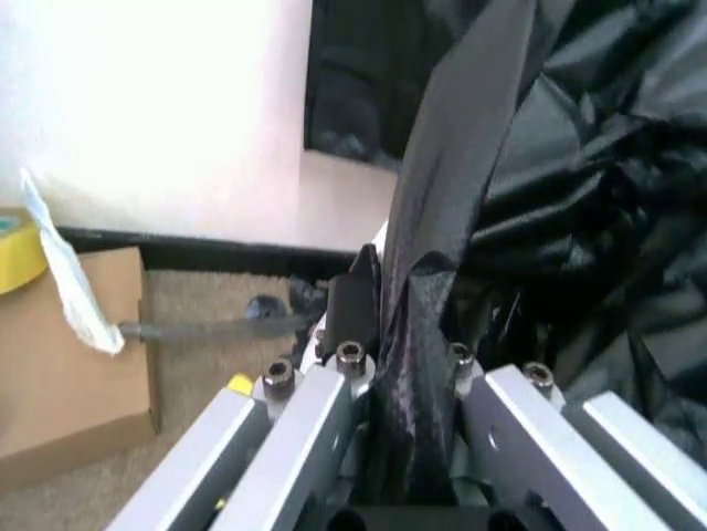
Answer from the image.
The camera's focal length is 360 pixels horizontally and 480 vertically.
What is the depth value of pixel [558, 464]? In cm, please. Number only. 6.2
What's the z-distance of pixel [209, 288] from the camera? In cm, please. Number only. 53.5
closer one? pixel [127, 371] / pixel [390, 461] pixel [390, 461]
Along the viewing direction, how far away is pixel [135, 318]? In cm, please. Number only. 42.4
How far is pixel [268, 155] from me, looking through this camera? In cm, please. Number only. 45.6
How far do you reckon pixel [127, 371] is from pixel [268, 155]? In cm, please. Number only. 24.9
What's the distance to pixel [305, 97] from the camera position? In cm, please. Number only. 39.1
